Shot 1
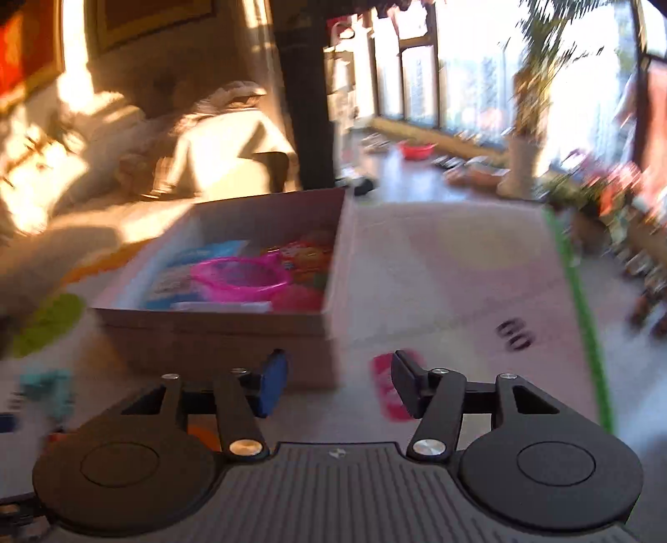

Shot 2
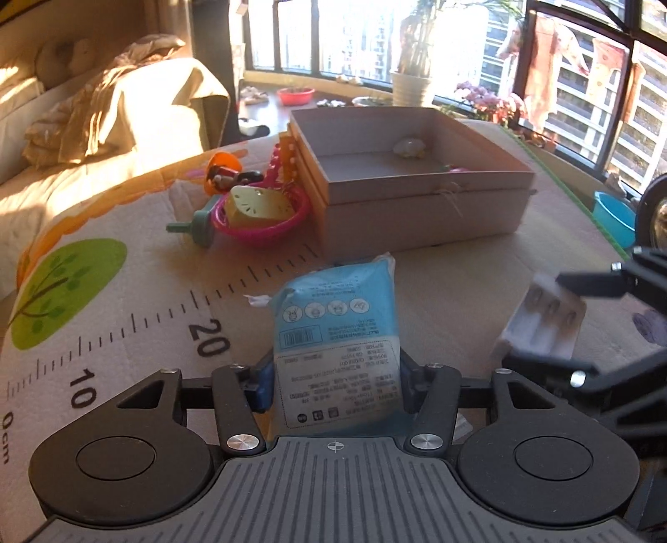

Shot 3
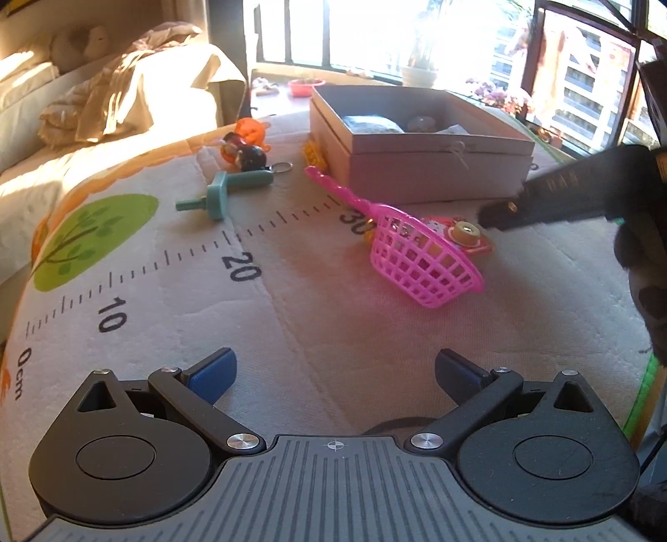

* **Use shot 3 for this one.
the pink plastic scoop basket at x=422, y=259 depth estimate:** 17 centimeters
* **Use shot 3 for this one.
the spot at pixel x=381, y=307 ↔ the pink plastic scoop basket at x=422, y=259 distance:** 4 centimeters
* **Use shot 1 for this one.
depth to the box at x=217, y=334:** 18 centimeters
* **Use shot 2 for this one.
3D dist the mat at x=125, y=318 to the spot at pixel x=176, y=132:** 76 centimeters
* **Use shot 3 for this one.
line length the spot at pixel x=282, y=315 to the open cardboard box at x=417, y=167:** 16 centimeters
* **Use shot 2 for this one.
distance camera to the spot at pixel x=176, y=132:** 74 centimeters
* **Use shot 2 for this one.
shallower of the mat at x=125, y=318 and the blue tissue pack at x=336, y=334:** the blue tissue pack
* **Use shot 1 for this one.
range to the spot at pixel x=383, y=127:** 349 centimeters
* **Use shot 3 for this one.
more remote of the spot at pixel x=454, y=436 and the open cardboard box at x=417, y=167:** the open cardboard box at x=417, y=167
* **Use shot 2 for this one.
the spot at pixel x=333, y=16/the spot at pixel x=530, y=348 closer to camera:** the spot at pixel x=530, y=348
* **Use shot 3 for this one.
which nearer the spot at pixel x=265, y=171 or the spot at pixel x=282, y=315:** the spot at pixel x=282, y=315
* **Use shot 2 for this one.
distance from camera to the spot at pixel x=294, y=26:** 255 centimeters
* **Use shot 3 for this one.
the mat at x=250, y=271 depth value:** 21 centimeters
